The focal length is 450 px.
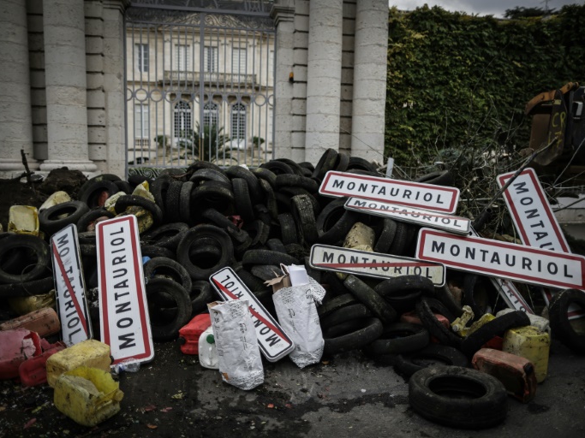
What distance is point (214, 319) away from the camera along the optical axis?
3192 mm

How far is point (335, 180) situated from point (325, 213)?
546 millimetres

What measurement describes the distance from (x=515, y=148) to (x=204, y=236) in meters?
5.04

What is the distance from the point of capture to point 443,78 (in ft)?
34.9

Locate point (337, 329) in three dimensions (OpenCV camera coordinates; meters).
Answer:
(0.39, 0.94, 3.82)

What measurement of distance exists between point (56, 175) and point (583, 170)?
750 cm

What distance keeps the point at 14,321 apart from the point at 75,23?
21.1ft

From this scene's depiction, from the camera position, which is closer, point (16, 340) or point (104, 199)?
point (16, 340)

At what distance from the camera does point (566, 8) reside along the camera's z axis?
434 inches

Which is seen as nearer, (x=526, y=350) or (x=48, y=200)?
(x=526, y=350)

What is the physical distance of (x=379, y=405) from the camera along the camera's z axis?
3096 mm

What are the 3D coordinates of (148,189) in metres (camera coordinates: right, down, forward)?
(-1.80, -0.37, 5.65)

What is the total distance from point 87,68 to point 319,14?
15.5 ft

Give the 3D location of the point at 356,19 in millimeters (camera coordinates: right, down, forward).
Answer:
(1379, -4289, 9637)

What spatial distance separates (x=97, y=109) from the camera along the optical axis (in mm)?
8799

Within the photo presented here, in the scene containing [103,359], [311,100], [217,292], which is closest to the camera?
[103,359]

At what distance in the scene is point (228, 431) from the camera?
2.75 m

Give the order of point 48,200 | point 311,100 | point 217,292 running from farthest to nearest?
point 311,100 → point 48,200 → point 217,292

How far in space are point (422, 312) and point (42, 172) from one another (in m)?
7.13

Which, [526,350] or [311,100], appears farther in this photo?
[311,100]

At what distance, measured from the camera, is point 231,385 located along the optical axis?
327 centimetres

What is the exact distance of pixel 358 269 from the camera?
4.19m

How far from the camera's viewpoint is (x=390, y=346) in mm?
3614
